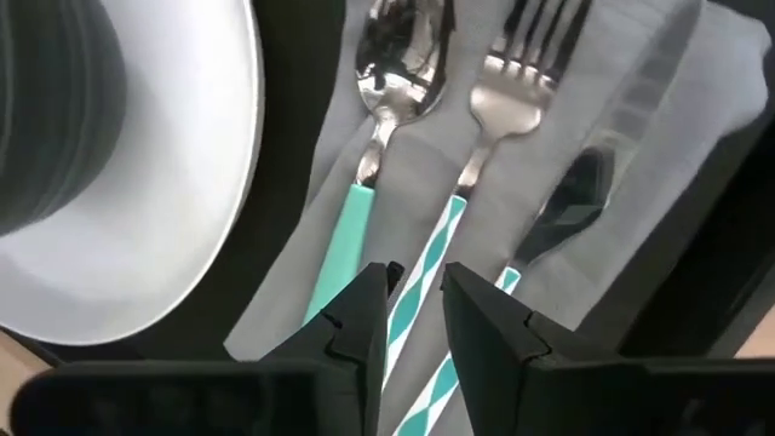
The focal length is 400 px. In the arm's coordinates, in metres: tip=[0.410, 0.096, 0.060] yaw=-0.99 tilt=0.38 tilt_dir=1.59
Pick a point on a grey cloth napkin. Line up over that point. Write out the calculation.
Grey cloth napkin: at (678, 110)
Going straight down, the gripper lands at: (454, 241)
Gap right in the image ≈ 0.075 m
Gap up in the image ≈ 0.051 m
Image right, in the arm's axes = (cos(yaw), sin(yaw)) = (cos(-0.99), sin(-0.99)) = (0.549, -0.836)
Image up, in the arm's axes = (-sin(yaw), cos(yaw)) = (0.836, 0.549)
Move = gap right × image right + gap up × image up = 0.075 × (0.549, -0.836) + 0.051 × (0.836, 0.549) = (0.084, -0.035) m
Goal = tip + move = (0.410, 0.096) + (0.084, -0.035) = (0.494, 0.061) m
Length of the move = √(0.084² + (-0.035)²) = 0.091 m
Lined up to begin with (within 0.02 m)? 0.091 ≥ 0.02, so no
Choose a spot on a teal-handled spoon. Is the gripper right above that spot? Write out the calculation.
Teal-handled spoon: at (388, 73)
Going straight down, the gripper lands at: (454, 241)
Gap right in the image ≈ -0.029 m
Gap up in the image ≈ 0.067 m
Image right, in the arm's axes = (cos(yaw), sin(yaw)) = (cos(-0.99), sin(-0.99)) = (0.549, -0.836)
Image up, in the arm's axes = (-sin(yaw), cos(yaw)) = (0.836, 0.549)
Move = gap right × image right + gap up × image up = -0.029 × (0.549, -0.836) + 0.067 × (0.836, 0.549) = (0.040, 0.061) m
Goal = tip + move = (0.410, 0.096) + (0.040, 0.061) = (0.450, 0.157) m
Length of the move = √(0.040² + 0.061²) = 0.073 m
Lined up (within 0.02 m)? 0.073 ≥ 0.02, so no
